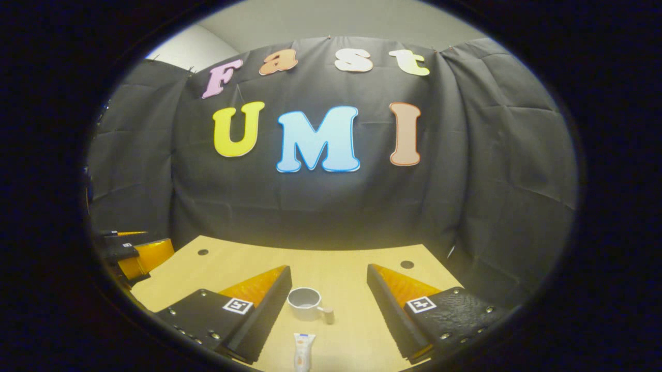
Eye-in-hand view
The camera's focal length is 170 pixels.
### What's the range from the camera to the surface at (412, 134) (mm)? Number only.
684

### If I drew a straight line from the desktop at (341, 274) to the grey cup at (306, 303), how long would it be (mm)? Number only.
216

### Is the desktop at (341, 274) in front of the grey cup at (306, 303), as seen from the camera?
No.

